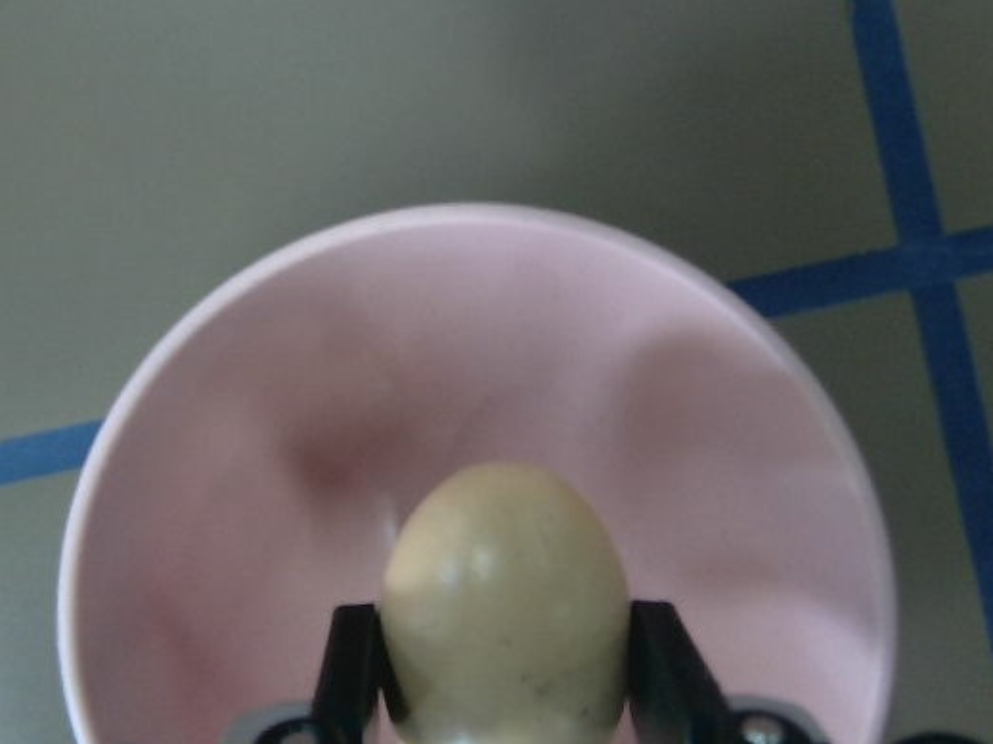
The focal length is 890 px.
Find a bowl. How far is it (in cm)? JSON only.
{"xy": [408, 345], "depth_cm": 17.6}
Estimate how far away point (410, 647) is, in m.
0.14
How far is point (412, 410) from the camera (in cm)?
18.6
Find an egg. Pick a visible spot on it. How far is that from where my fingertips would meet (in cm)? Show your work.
Where the fingertips would meet: at (500, 655), depth ≈ 16.0 cm
Egg: at (506, 611), depth ≈ 13.5 cm
Ahead = object depth − fingertip depth = 13.5 − 16.0 = -2.5 cm
Right of the fingertips ≈ -0.1 cm
Down from the fingertips ≈ -1.6 cm
Straight-line distance = √(ahead² + right² + down²) = √((-2.5)² + (-0.1)² + (-1.6)²) = 3.0 cm
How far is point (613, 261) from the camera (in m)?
0.14
